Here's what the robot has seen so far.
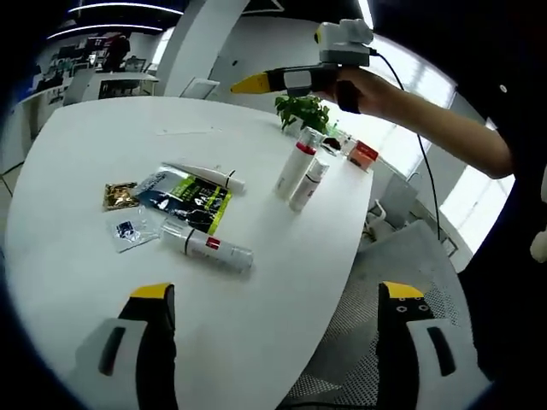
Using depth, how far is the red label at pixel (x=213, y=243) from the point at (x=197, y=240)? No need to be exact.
20 millimetres
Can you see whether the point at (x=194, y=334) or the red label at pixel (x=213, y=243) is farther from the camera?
the red label at pixel (x=213, y=243)
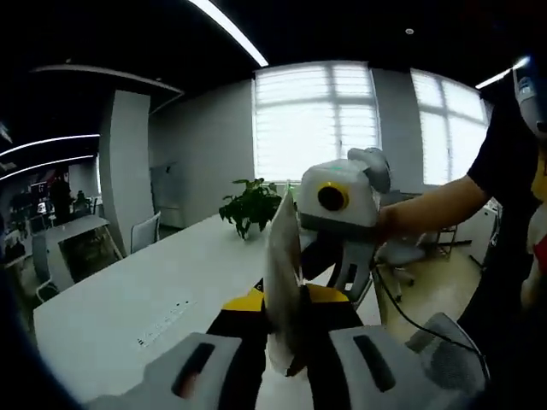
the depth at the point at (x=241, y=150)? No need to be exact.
2565 millimetres
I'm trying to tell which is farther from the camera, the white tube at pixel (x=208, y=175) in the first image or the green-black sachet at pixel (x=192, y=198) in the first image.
the white tube
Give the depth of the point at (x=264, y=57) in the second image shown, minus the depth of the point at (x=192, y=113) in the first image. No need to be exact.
1100 millimetres
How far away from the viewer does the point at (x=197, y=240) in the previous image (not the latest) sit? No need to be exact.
196 millimetres
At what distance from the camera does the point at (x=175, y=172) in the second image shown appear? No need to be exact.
2947 millimetres
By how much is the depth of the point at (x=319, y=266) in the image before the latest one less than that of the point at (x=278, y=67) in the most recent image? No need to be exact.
1900 millimetres
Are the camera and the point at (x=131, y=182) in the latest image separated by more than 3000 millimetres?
no
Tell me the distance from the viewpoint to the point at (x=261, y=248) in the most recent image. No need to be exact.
895 millimetres
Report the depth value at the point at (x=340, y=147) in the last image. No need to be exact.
2242 millimetres
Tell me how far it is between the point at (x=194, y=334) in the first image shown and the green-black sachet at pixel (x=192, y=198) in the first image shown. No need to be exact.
211 millimetres
